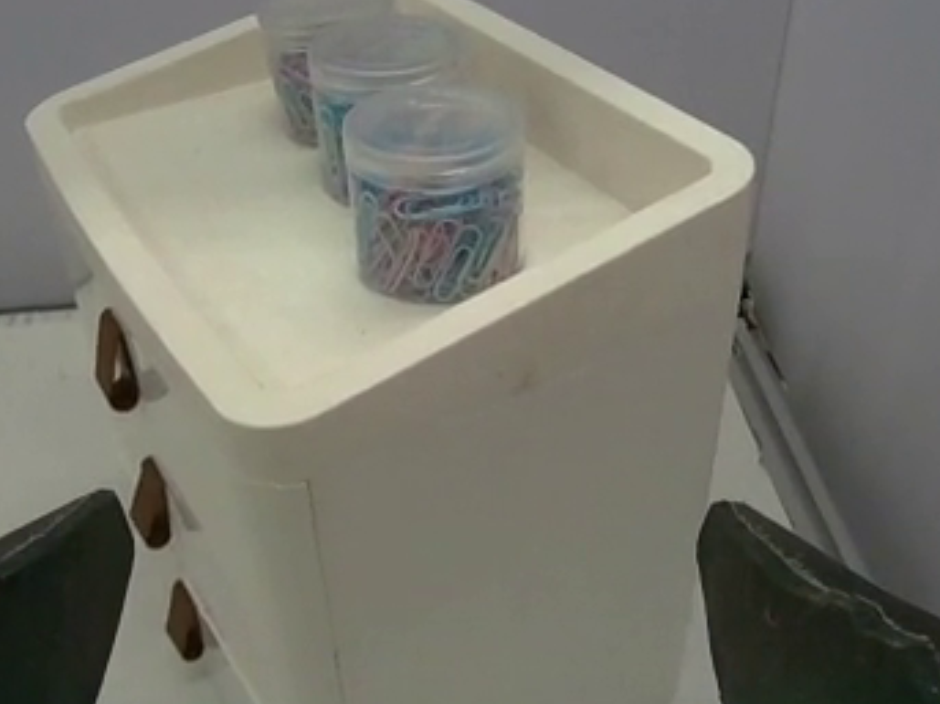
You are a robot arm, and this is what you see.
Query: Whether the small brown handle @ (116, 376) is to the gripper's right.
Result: No.
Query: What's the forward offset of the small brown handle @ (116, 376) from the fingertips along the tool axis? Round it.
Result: Roughly 18 centimetres.
